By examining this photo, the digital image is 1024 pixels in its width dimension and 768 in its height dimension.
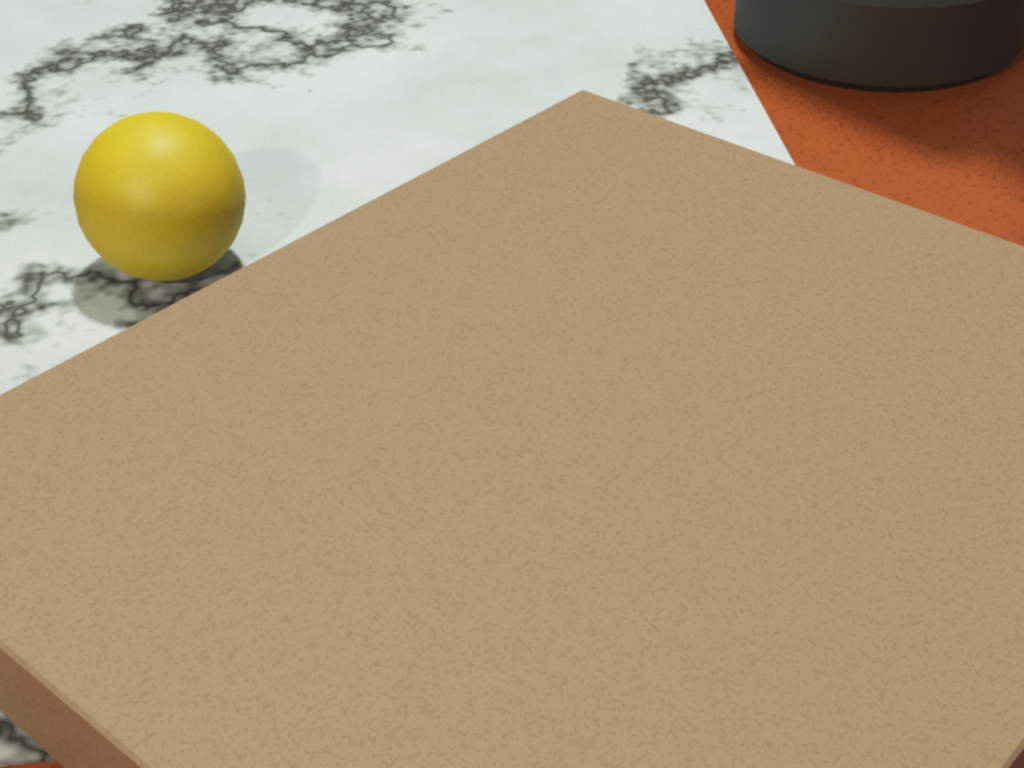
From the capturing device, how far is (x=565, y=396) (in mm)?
324

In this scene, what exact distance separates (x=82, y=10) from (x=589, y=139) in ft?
0.80

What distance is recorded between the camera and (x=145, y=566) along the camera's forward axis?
0.928 ft

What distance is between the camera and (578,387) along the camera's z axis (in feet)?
1.07

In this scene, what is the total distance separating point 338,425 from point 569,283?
74 mm

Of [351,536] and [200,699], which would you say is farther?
[351,536]

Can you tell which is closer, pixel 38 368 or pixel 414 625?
pixel 414 625

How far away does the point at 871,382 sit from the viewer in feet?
1.07

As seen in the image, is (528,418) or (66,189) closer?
(528,418)

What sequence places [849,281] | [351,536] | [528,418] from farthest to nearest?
[849,281], [528,418], [351,536]

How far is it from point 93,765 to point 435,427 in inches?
3.81

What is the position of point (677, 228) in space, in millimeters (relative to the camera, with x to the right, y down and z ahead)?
(42, -39, 380)

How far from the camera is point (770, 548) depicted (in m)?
0.28

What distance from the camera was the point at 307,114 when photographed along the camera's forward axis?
0.49 meters

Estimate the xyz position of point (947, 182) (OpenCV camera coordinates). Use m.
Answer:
(0.130, -0.060, 0.449)

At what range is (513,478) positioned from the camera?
30.2 cm

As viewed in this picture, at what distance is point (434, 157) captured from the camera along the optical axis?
1.528 ft

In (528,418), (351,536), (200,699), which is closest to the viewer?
(200,699)

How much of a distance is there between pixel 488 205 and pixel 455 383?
0.08m

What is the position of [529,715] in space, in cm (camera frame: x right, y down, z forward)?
(0.3, 5.5, 25.2)

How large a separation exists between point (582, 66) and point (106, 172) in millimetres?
194

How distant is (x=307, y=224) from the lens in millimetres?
434

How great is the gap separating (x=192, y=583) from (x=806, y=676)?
11.2 centimetres
